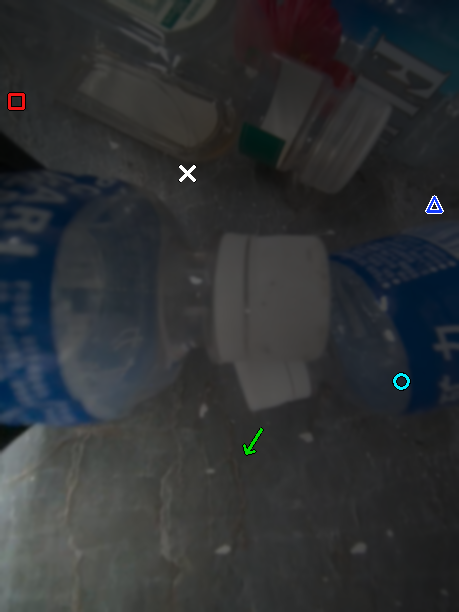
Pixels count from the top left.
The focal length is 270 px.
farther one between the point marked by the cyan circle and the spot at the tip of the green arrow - the spot at the tip of the green arrow
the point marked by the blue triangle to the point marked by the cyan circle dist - 12 cm
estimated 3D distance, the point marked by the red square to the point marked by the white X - 10 cm
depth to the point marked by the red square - 15 cm
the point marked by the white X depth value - 14 cm
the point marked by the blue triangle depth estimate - 15 cm
